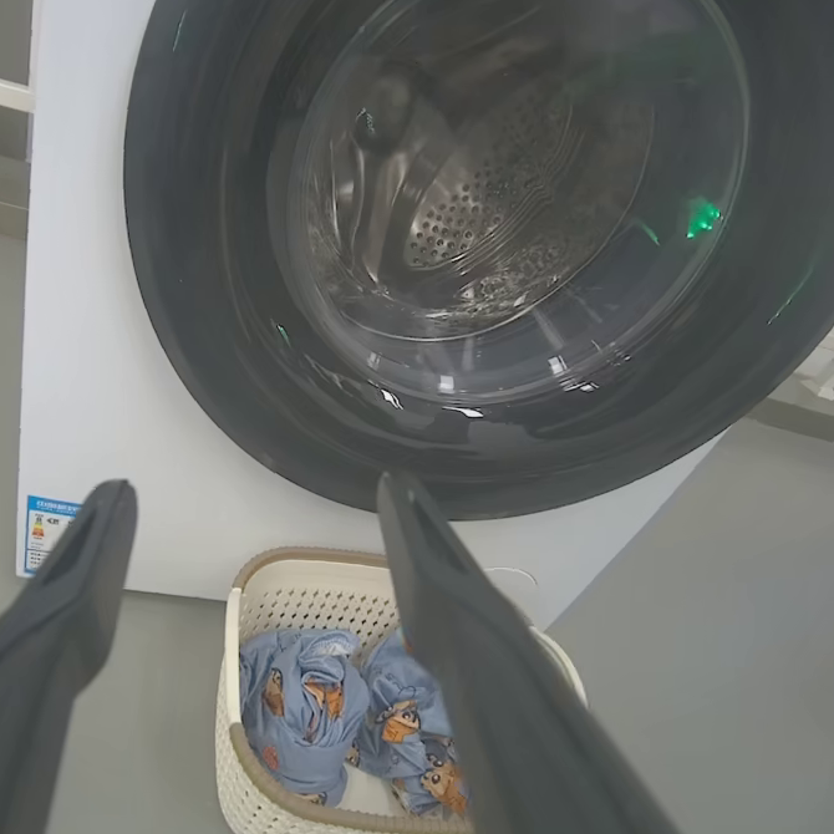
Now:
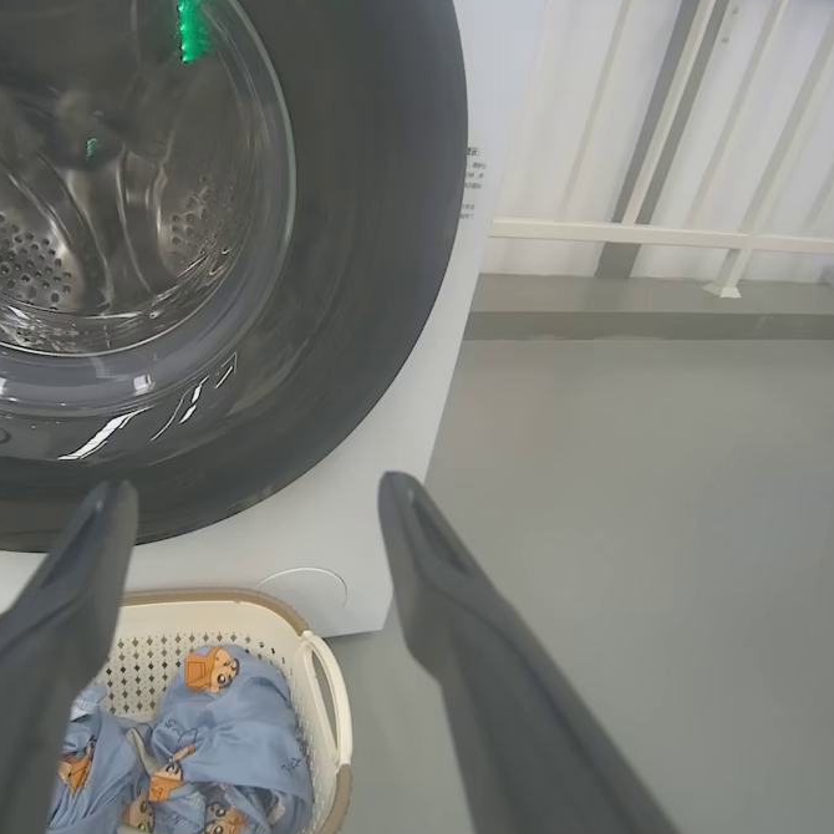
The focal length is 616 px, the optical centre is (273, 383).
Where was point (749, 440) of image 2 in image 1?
[831, 536]
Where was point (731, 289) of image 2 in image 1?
[828, 390]
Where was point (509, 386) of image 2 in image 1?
hidden
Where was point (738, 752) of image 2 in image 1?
[820, 805]
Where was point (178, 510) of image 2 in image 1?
[481, 500]
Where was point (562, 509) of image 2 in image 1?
[674, 561]
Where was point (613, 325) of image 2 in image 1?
hidden
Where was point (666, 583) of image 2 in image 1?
[762, 648]
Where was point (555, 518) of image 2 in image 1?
[669, 567]
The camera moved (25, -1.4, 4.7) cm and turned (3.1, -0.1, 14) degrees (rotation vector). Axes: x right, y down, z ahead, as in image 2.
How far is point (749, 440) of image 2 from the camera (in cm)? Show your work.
Same point in image 1: (831, 536)
Lens distortion: too large to triangulate
Depth by eye ≈ 100.6 cm
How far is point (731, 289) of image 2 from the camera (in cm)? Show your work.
Same point in image 1: (828, 390)
Lens distortion: too large to triangulate
Depth by eye ≈ 133.1 cm
